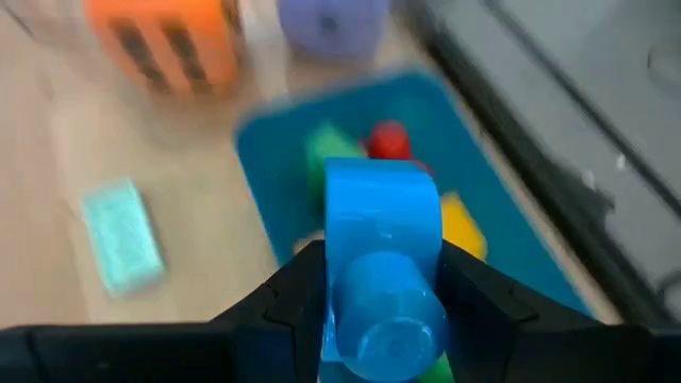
Which object, the spot at pixel (461,55) or the spot at pixel (6,250), has more distance to the camera? The spot at pixel (461,55) is further.
Which object, the spot at pixel (517,248) or the spot at pixel (261,46), has more distance to the camera? The spot at pixel (261,46) is further.
Which object, the spot at pixel (432,184) or the spot at pixel (125,201), has more distance to the camera? The spot at pixel (125,201) is further.
Depth estimate for the spot at pixel (463,212), please. Roughly is fine. Depth: 208 millimetres.
Compute the norm of the vector from the spot at pixel (432,184) to the spot at pixel (6,250). Roughly is fine. My estimate is 267 millimetres.
Estimate the true distance between the spot at pixel (517,248) and the spot at pixel (261,46). Roughly is fine. Roughly 252 millimetres.
